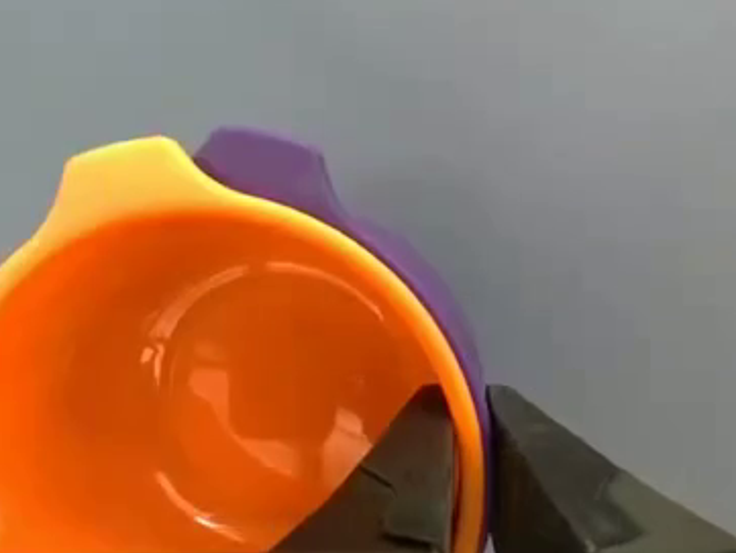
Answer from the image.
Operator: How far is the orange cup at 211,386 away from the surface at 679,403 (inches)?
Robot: About 3.8 in.
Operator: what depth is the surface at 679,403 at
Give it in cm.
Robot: 13.6 cm.
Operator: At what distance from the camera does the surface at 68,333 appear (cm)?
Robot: 11.2 cm.
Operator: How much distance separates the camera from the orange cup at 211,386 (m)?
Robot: 0.131 m.
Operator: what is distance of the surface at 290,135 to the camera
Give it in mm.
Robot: 169 mm.
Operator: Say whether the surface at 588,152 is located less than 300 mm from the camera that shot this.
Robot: yes
